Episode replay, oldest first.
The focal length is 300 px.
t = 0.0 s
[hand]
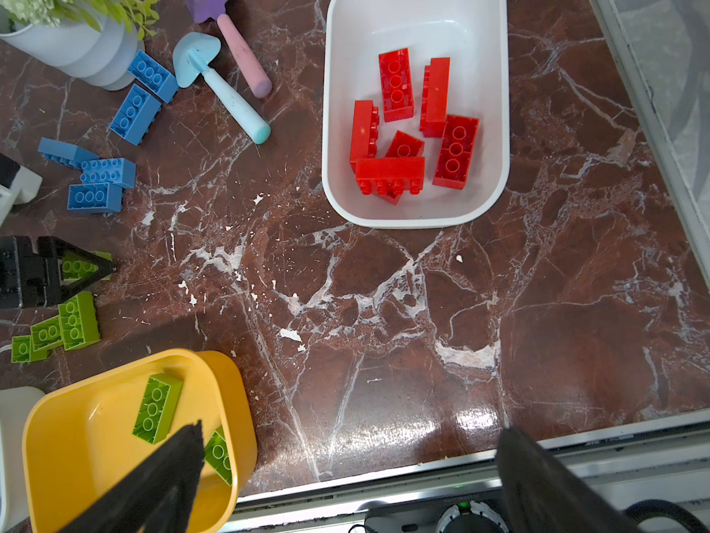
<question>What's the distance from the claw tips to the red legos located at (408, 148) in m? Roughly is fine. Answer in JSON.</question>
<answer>{"estimate_m": 0.28}</answer>
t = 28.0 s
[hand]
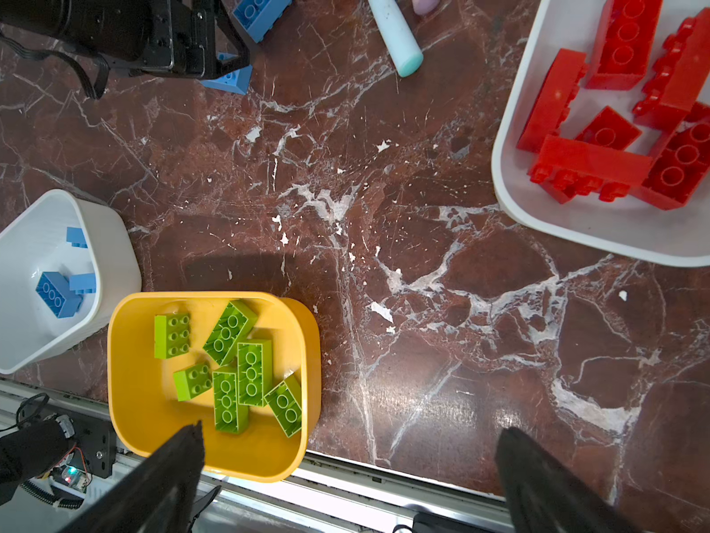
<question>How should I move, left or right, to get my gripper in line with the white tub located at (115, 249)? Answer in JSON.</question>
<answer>{"estimate": "left"}</answer>
